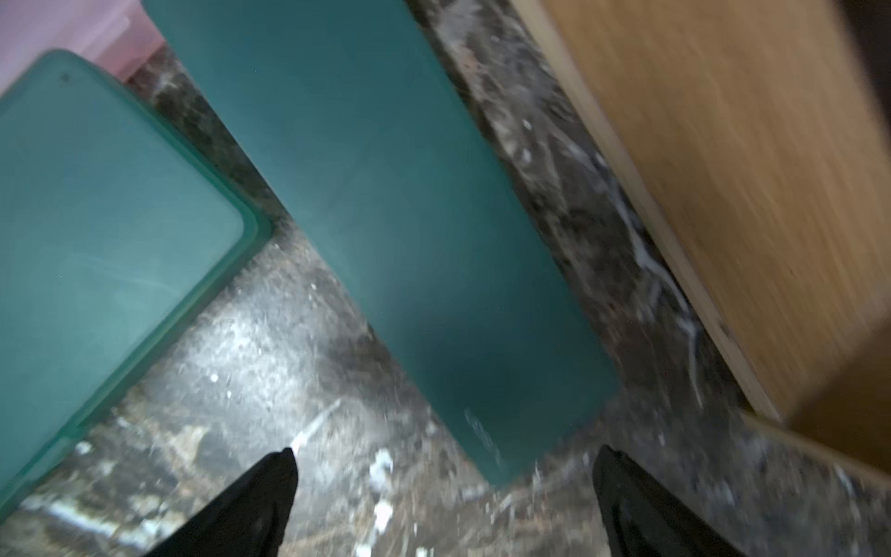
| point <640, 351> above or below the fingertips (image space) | Above |
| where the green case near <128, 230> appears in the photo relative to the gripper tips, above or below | Above |
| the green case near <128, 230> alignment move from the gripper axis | Left: 10.2 cm / up: 5.7 cm |
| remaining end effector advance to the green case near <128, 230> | 3.4 cm |
